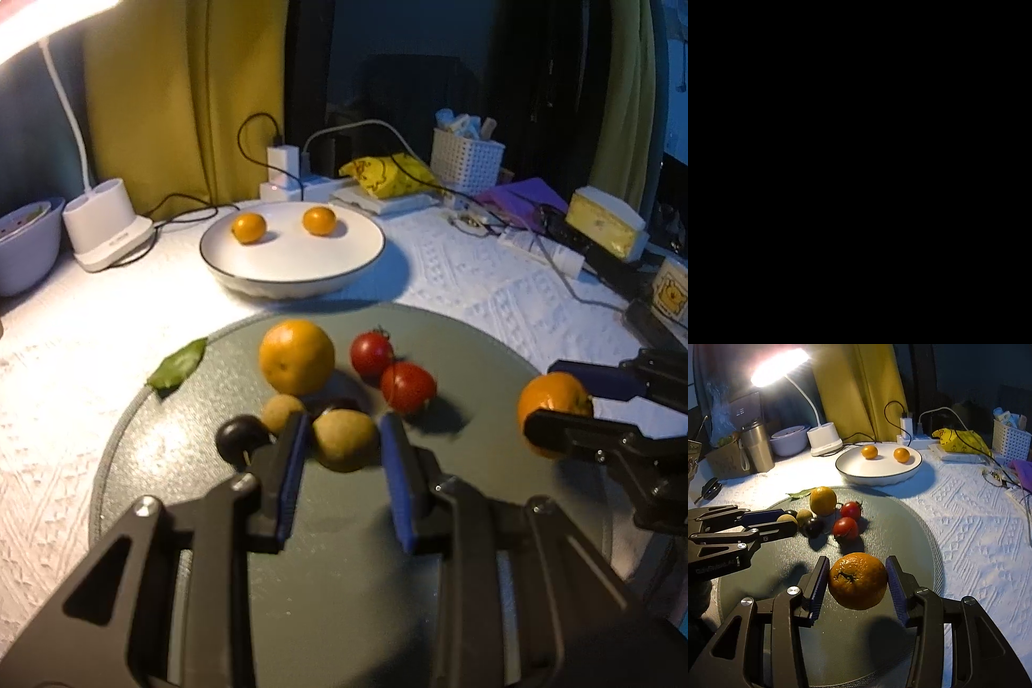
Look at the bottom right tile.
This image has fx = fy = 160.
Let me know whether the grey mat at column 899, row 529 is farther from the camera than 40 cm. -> nope
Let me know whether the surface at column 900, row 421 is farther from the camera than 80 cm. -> nope
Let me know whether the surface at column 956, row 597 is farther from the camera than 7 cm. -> yep
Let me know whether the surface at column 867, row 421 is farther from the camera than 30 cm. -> yep
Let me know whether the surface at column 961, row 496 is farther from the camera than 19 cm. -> yep
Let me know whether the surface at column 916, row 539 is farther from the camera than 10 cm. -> yep
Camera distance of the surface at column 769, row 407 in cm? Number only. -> 45.6
